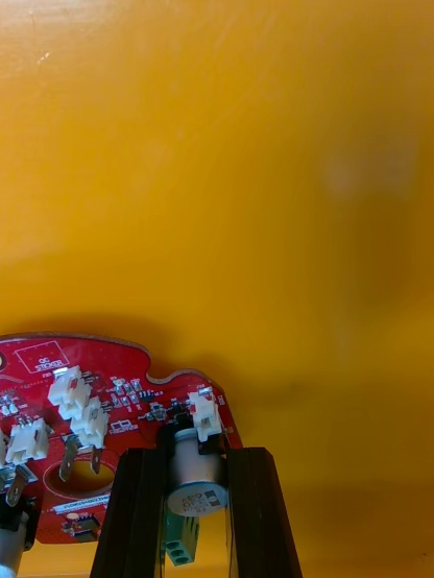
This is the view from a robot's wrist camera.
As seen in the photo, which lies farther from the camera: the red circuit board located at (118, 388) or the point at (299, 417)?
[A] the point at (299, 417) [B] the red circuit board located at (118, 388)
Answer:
A
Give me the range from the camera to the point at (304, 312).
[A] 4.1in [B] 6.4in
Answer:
A
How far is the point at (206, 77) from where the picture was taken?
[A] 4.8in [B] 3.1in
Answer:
B
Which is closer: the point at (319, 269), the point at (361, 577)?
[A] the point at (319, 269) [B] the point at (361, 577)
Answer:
A
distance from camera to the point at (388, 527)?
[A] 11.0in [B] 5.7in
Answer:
B
